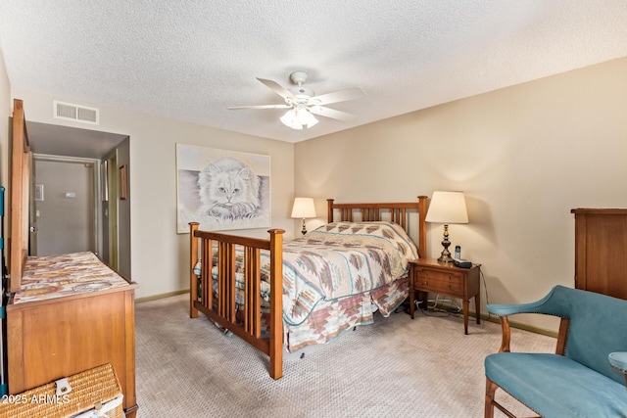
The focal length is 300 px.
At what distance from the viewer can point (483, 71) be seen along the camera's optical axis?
259cm

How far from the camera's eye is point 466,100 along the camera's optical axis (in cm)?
322

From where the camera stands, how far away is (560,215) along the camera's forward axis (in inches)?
104

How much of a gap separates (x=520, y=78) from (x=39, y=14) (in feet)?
12.1

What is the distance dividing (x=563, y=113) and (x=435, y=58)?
134 centimetres

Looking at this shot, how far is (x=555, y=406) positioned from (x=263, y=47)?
8.39ft

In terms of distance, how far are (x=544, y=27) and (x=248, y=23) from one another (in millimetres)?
1930

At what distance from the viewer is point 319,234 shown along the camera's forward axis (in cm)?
402

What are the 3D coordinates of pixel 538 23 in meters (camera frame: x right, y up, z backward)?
(1.44, 1.19, -1.91)

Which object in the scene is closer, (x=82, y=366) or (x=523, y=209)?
(x=82, y=366)

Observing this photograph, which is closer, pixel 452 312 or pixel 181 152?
pixel 452 312

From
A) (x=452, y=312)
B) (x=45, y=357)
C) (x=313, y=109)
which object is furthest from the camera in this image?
(x=452, y=312)

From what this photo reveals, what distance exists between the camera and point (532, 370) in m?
1.34

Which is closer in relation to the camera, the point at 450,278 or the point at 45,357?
the point at 45,357

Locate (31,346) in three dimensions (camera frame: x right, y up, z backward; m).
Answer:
(-1.22, -0.59, -1.28)

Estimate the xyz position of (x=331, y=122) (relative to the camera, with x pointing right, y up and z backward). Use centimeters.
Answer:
(25, 120, -415)

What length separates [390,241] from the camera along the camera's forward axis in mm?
3340

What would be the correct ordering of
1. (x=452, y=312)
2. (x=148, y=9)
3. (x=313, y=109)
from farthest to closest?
(x=452, y=312), (x=313, y=109), (x=148, y=9)

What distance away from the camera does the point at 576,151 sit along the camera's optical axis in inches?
102

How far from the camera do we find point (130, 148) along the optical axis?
3619mm

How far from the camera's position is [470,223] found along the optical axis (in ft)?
10.5

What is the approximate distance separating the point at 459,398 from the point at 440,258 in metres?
1.62

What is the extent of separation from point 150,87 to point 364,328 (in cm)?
314
